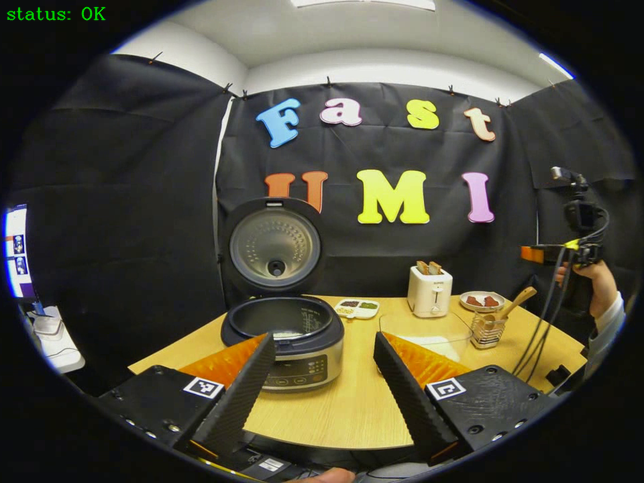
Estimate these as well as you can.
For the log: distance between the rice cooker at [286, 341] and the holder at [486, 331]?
18.2 in
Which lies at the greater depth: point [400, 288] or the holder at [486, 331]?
point [400, 288]
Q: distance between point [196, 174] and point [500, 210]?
59.4 in
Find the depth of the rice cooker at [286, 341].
11.4 in
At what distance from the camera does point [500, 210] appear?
30.5 in
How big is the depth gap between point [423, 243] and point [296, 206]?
18.7 in
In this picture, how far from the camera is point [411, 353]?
4.1 in
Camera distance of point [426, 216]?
34.7 in
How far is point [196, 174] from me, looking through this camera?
34.4 in
